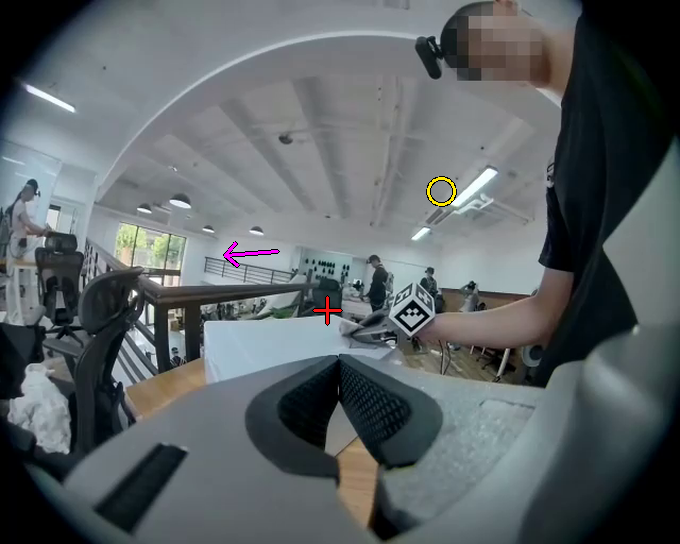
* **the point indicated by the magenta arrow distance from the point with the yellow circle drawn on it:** 7.81m
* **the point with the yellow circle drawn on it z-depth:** 3.11m
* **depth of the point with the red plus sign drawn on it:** 2.09m
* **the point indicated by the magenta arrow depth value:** 6.00m
